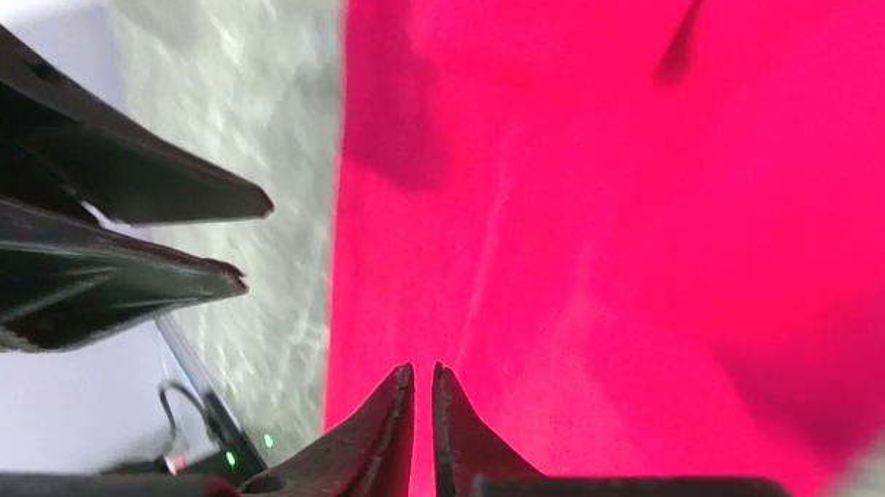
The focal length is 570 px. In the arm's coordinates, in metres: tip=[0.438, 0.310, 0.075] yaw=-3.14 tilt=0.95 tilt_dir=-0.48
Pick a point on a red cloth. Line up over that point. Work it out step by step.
Red cloth: at (617, 201)
Going straight down, the gripper lands at: (567, 313)
Gap right in the image ≈ 0.013 m
Gap up in the image ≈ 0.040 m
Image right, in the arm's axes = (cos(yaw), sin(yaw)) = (cos(-3.14), sin(-3.14)) = (-1.000, -0.002)
Image up, in the arm's axes = (-sin(yaw), cos(yaw)) = (0.002, -1.000)
Move = gap right × image right + gap up × image up = 0.013 × (-1.000, -0.002) + 0.040 × (0.002, -1.000) = (-0.013, -0.040) m
Target = tip + move = (0.438, 0.310) + (-0.013, -0.040) = (0.425, 0.270) m
Length of the move = √((-0.013)² + (-0.040)²) = 0.042 m
Lined up to begin with (within 0.02 m)? 0.042 ≥ 0.02, so no
